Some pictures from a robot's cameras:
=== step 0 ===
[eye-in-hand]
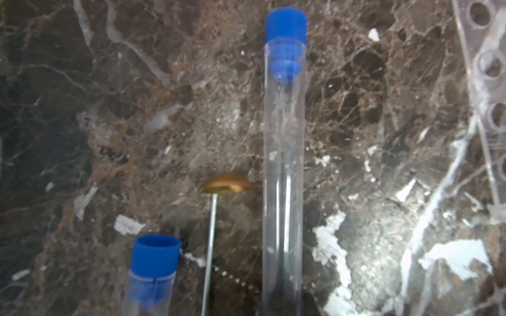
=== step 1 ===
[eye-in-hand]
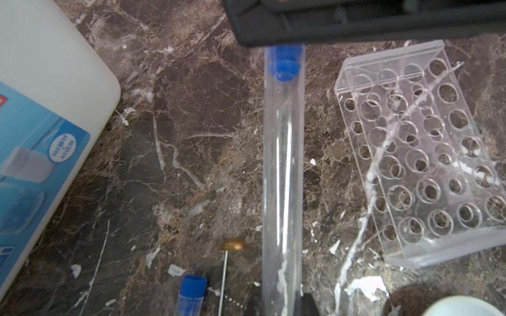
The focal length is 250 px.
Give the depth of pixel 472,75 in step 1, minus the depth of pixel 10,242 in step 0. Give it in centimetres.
8.6 cm.
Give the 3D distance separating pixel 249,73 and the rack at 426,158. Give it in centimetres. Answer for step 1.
15.6 cm.
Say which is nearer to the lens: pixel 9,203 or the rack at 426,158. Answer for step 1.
Pixel 9,203.
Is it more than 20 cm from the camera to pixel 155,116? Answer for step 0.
No.
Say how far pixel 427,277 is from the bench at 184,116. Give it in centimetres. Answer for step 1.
21.2 cm.
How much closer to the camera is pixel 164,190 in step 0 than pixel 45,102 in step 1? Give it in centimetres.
5.0 cm.
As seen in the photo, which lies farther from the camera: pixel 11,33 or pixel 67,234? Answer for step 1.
Pixel 67,234.
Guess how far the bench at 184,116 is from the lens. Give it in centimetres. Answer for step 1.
20.9 cm.
